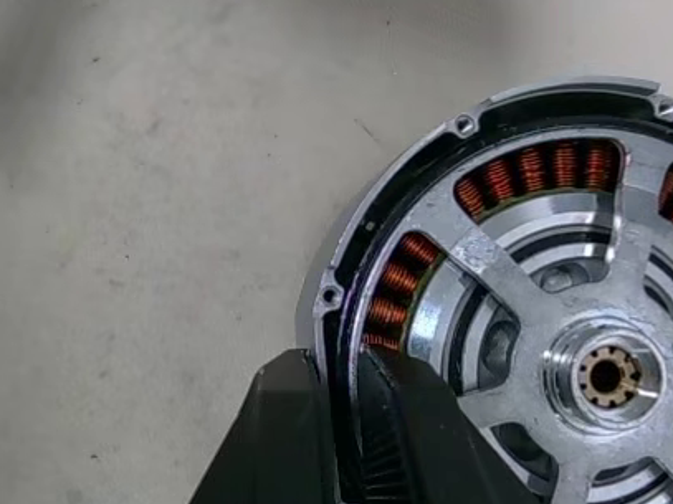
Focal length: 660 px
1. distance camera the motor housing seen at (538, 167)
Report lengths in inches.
4 in
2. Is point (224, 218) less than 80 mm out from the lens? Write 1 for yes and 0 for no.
0
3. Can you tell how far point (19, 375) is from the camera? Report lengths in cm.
11 cm
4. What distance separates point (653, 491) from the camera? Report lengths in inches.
4 in
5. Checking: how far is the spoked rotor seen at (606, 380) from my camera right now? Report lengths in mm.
98 mm
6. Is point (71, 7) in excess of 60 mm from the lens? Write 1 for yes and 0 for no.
1
